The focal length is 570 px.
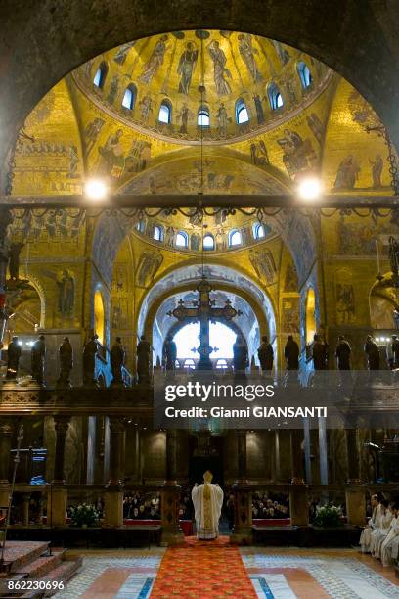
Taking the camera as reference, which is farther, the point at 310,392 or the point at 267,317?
the point at 267,317

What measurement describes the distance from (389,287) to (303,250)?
4.05 m

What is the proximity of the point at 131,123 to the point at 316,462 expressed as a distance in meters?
16.0

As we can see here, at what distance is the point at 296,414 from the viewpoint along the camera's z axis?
575 inches

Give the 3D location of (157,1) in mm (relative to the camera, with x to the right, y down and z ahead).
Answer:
(-710, -5085, 9766)

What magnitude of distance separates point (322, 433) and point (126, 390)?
10.8 m

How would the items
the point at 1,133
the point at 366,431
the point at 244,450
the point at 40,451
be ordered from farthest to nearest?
1. the point at 366,431
2. the point at 40,451
3. the point at 244,450
4. the point at 1,133

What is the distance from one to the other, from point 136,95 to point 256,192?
272 inches

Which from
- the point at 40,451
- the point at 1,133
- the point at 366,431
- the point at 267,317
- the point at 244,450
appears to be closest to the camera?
the point at 1,133

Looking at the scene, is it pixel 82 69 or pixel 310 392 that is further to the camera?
pixel 82 69

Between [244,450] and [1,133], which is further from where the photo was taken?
[244,450]

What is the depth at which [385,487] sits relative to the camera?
13.6 m

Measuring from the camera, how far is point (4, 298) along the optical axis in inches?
347

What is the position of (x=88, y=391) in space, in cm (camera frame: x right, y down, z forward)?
(-268, 223, 1383)

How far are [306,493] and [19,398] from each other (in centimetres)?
720

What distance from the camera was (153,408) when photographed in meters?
13.7

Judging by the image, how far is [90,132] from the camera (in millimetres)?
22812

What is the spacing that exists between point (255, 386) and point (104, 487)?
4454 millimetres

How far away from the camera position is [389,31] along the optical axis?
8578 mm

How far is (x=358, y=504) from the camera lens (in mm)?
13648

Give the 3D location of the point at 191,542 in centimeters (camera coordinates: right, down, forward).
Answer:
(-20, 576, 1355)

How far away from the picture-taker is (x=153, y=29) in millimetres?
10297

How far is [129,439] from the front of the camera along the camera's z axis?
95.6 feet
